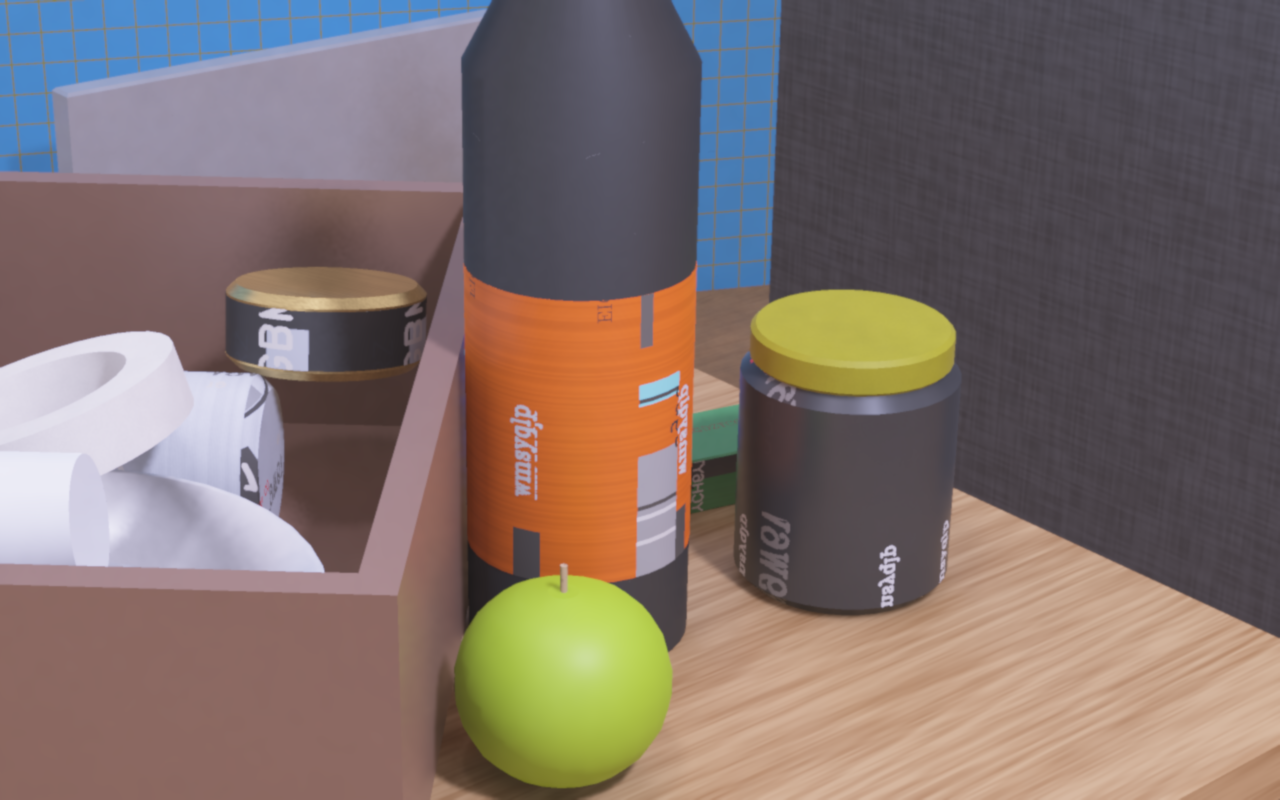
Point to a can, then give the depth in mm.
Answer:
(325, 323), 979 mm

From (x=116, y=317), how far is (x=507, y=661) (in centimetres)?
37.8

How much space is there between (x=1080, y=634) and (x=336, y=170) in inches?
90.09

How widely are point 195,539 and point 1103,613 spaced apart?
14.44 inches

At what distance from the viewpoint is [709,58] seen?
3.519 m

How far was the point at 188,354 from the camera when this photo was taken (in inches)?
44.02

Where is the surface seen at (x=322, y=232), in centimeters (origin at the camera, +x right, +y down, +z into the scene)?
(-14.5, -7.7, 109.2)

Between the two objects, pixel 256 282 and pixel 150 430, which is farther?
pixel 256 282

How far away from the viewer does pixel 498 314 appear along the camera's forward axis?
0.875 meters

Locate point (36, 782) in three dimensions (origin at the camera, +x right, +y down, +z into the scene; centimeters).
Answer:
(-19.2, 12.1, 75.8)

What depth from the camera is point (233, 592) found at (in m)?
0.729

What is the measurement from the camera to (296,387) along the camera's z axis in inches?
44.22

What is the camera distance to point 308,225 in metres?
1.091

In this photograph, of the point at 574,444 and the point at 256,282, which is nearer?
the point at 574,444

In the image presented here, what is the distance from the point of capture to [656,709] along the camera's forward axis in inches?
32.71

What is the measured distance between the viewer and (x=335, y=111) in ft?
10.198

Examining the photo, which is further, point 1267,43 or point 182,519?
point 1267,43

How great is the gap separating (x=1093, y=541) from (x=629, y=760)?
2.322 ft
